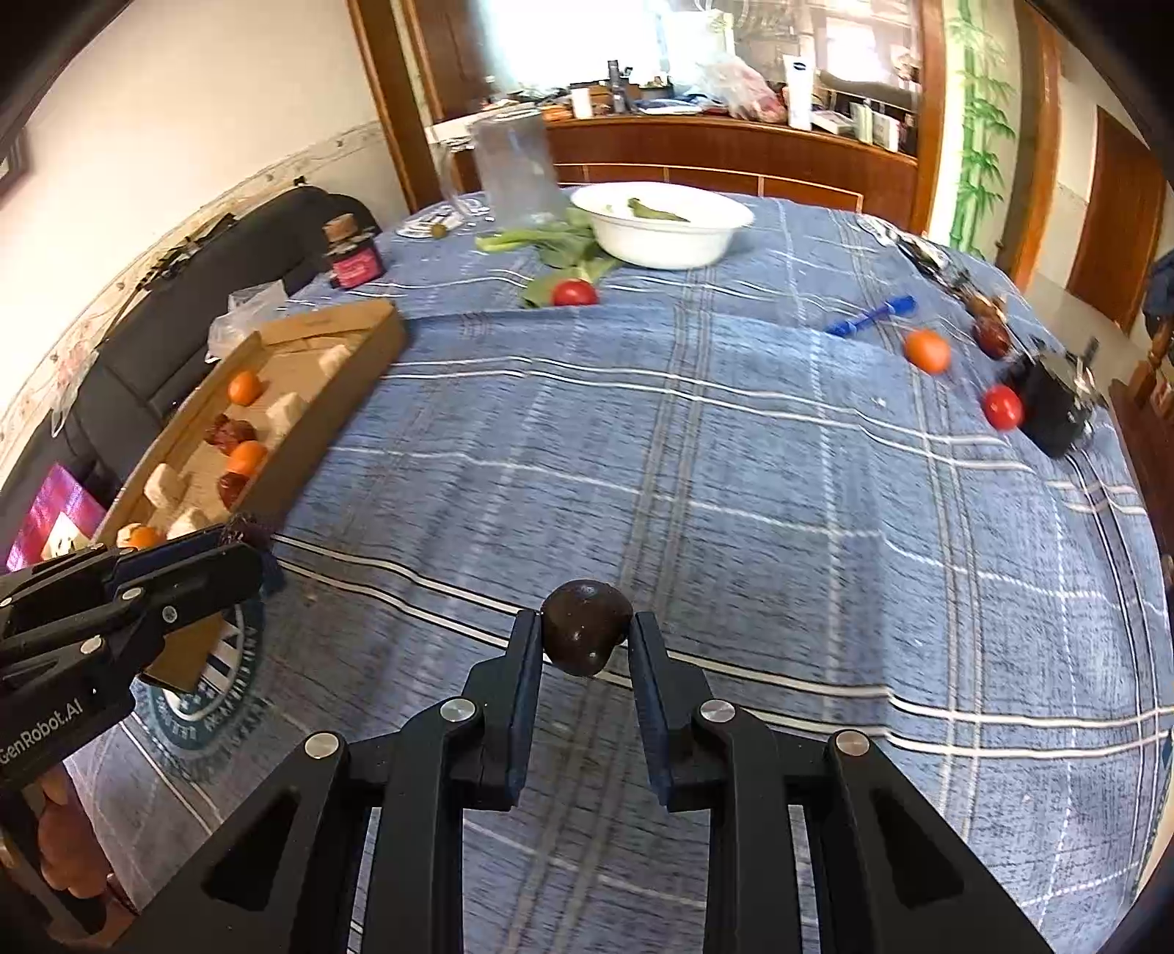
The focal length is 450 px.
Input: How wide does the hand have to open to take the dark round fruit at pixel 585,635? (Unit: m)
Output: ~0.023 m.
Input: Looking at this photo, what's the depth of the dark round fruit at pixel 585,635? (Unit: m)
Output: ~0.114 m.
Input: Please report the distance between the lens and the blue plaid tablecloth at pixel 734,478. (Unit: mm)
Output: ~203 mm.
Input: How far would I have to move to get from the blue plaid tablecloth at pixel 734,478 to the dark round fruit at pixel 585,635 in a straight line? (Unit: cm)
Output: ~12.3 cm.
